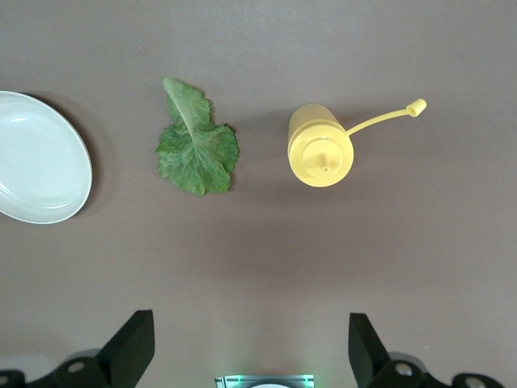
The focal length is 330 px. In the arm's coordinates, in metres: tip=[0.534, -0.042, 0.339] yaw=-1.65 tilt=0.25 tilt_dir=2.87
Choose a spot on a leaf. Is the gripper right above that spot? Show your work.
Leaf: pixel (197, 150)
Where the gripper would land: (277, 155)
Error right in the picture ≈ -0.111 m
Error up in the picture ≈ 0.011 m
Picture right, in the arm's axes = (cos(yaw), sin(yaw)) = (cos(-1.65), sin(-1.65)) = (-0.079, -0.997)
Picture up, in the arm's axes = (-sin(yaw), cos(yaw)) = (0.997, -0.079)
Move = error right × picture right + error up × picture up = -0.111 × (-0.079, -0.997) + 0.011 × (0.997, -0.079) = (0.020, 0.110) m
Goal = tip + move = (0.534, -0.042) + (0.020, 0.110) = (0.554, 0.068) m
Distance to move = √(0.020² + 0.110²) = 0.112 m
Lined up (within 0.02 m)? 0.112 ≥ 0.02, so no
